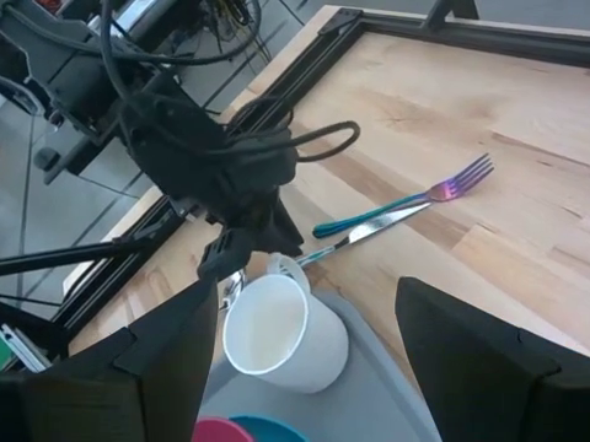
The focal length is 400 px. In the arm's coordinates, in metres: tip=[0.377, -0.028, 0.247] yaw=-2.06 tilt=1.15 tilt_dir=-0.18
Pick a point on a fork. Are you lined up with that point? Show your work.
Fork: at (445, 192)
Spot straight below the gripper: below the image
Error right in the image ≈ 0.029 m
Error up in the image ≈ 0.230 m
Image right, in the arm's axes = (cos(yaw), sin(yaw)) = (cos(-2.06), sin(-2.06)) = (-0.470, -0.883)
Image up, in the arm's axes = (-sin(yaw), cos(yaw)) = (0.883, -0.470)
Move = error right * image right + error up * image up = 0.029 * (-0.470, -0.883) + 0.230 * (0.883, -0.470) = (0.189, -0.134) m
Goal = tip + move = (0.377, -0.028) + (0.189, -0.134) = (0.566, -0.162) m
Distance to move = sqrt(0.189^2 + (-0.134)^2) = 0.232 m
Lined up (within 0.02 m)? 0.232 >= 0.02, so no
